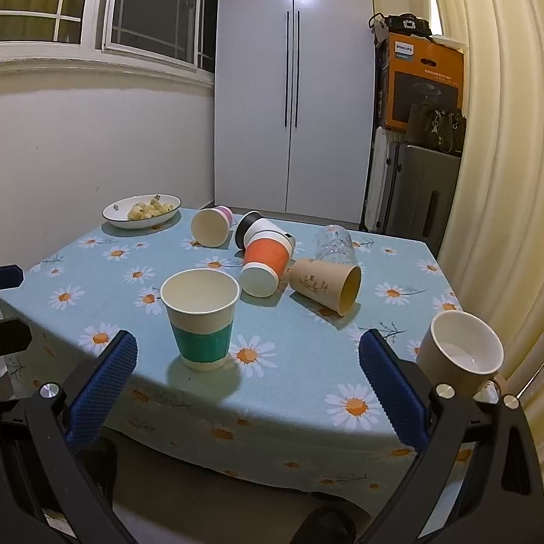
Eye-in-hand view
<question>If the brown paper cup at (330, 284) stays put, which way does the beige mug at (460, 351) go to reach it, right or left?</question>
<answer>left</answer>
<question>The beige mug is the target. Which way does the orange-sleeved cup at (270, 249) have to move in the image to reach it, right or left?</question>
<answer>right</answer>
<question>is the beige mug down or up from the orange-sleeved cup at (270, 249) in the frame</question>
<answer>down</answer>
